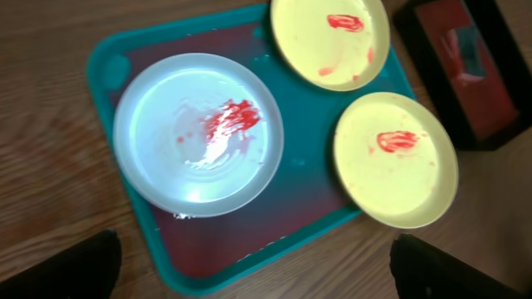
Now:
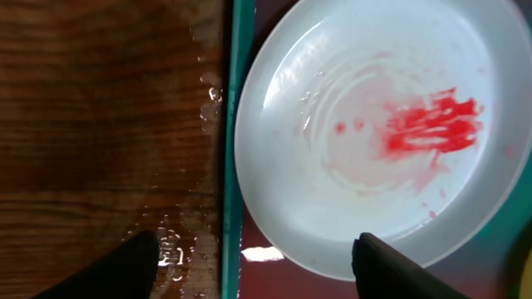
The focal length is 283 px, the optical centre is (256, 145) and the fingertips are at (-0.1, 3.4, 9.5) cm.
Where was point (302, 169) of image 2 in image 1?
[171, 167]
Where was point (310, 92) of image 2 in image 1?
[154, 130]
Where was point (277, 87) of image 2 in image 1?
[135, 134]
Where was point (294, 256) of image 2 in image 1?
[195, 213]
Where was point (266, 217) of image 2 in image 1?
[166, 200]
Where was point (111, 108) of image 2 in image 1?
[55, 179]
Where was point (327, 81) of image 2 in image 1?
[161, 122]
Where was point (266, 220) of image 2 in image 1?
[168, 202]
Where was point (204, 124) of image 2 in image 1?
[109, 167]
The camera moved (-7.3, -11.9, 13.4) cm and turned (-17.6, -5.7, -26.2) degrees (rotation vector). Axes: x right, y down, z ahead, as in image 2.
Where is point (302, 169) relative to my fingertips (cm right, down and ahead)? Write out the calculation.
Same point in image 1: (171, 167)
Lens distortion: small
Without the rotation = (171, 167) rotated by (17.6, 5.7, 26.2) degrees = (216, 48)
Disparity in y = 48 - 169 = -121 px
Pixels from centre = 48 - 145 = -97 px
Depth = (focal length * move down - pixels from centre * move ahead) / disparity = (283 * (-11.9) - (-97) * 13.4) / (-121) = (-3367.7 - (-1299.8)) / (-121) = -2067.9 / (-121) = 17.1 cm
Right of the camera = (x - centre x) * depth / focal length = (302 - 256) * 17.1 / 283 = 2.8 cm
Down from the camera = (y - centre y) * depth / focal length = (169 - 145) * 17.1 / 283 = 1.5 cm
Offset = (right, down, depth) - fingertips = (2.8, 1.5, 17.1) - (-0.1, 3.4, 9.5) = (2.9, -1.9, 7.6) cm
Between the fingers? no
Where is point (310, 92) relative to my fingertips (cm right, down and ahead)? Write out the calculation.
Same point in image 1: (154, 130)
Lens distortion: small
Without the rotation = (154, 130) rotated by (17.6, 5.7, 26.2) degrees = (215, 2)
Disparity in x = 215 - 310 = -95 px
Pixels from centre = 215 - 256 = -41 px
Depth = (focal length * move right - pixels from centre * move ahead) / disparity = (283 * (-7.3) - (-41) * 13.4) / (-95) = (-2065.9 - (-549.4)) / (-95) = -1516.5 / (-95) = 16.0 cm
Right of the camera = (x - centre x) * depth / focal length = (310 - 256) * 16.0 / 283 = 3.1 cm
Down from the camera = (y - centre y) * depth / focal length = (92 - 145) * 16.0 / 283 = -3.0 cm
Offset = (right, down, depth) - fingertips = (3.1, -3.0, 16.0) - (-0.1, 3.4, 9.5) = (3.2, -6.4, 6.5) cm
Between the fingers? no
